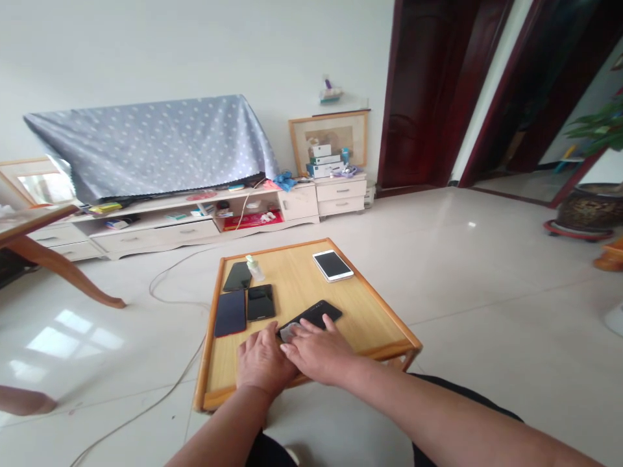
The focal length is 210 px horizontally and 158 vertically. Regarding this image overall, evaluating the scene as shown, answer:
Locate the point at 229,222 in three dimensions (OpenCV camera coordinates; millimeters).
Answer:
(-835, -142, 2058)

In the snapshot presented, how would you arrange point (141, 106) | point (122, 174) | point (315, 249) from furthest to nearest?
1. point (122, 174)
2. point (141, 106)
3. point (315, 249)

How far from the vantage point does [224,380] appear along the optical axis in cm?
37.4

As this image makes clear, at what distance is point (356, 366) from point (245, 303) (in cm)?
34.5

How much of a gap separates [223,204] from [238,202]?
27.5cm

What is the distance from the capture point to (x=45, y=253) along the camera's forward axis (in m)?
0.974

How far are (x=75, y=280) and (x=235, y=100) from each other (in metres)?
1.695

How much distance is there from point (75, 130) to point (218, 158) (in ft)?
2.887

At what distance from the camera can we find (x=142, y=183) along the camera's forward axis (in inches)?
63.90

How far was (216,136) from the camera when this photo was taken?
150.4 centimetres

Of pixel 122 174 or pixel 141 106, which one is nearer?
pixel 141 106

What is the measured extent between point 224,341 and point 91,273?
2444mm

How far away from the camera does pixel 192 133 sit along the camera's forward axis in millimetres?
1449

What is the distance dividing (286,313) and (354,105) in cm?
215.8

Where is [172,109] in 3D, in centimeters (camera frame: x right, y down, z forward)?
(-89.7, -105.2, 134.1)

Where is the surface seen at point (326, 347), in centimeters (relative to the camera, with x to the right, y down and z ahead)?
(2.5, 25.3, 33.7)

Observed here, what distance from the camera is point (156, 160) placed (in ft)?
5.036

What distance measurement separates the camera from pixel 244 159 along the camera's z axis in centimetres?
162.0

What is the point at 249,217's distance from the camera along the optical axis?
6.885 ft

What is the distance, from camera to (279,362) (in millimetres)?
353

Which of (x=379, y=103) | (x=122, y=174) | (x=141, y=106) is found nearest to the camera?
(x=141, y=106)

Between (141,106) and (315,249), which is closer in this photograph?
(315,249)
